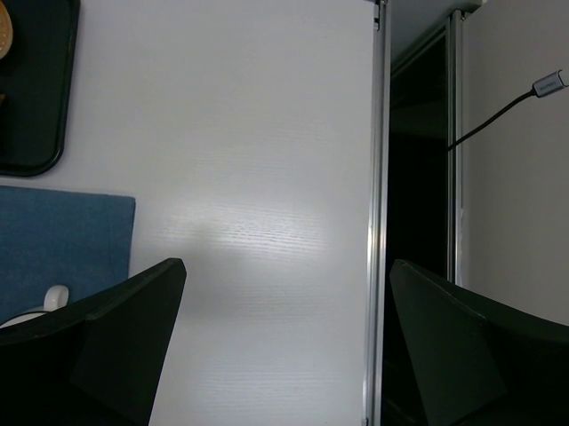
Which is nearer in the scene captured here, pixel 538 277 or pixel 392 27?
pixel 538 277

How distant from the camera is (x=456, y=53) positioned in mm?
615

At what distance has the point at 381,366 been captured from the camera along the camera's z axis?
19.44 inches

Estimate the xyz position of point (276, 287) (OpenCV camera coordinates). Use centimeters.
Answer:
(-1.9, 9.2, 46.0)

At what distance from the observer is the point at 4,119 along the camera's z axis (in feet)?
1.284

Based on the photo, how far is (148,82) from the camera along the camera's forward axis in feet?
1.417

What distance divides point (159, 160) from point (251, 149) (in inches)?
4.54

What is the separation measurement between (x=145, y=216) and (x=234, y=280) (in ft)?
0.443

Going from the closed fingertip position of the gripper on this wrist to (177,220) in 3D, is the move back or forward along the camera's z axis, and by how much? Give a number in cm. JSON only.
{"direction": "forward", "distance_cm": 28.3}

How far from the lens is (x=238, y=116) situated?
0.458m

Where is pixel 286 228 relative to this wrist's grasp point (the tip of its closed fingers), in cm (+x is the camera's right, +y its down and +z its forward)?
(-0.3, -0.7, 31.8)

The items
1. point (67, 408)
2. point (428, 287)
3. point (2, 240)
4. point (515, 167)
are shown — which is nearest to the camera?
point (67, 408)

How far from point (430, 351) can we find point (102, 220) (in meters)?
0.402

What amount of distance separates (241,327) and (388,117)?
0.363m

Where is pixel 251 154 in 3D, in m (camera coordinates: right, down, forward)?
(-0.052, -0.082, 0.460)

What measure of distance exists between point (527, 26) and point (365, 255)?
415 mm

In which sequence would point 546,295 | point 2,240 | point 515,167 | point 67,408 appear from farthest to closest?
point 515,167 > point 546,295 > point 2,240 > point 67,408

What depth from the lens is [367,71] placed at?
0.510 metres

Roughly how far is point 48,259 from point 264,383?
0.299 meters

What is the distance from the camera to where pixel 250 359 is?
0.446 metres

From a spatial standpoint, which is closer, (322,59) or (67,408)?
(67,408)

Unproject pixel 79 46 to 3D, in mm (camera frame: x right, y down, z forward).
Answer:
(-254, -205, 414)

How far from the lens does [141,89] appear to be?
1.409ft

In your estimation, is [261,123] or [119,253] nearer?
[119,253]

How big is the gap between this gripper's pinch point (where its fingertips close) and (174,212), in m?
0.317

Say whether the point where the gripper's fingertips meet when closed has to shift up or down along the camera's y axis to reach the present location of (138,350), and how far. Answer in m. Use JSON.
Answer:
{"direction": "down", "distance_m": 0.020}

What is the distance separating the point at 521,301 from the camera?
0.502m
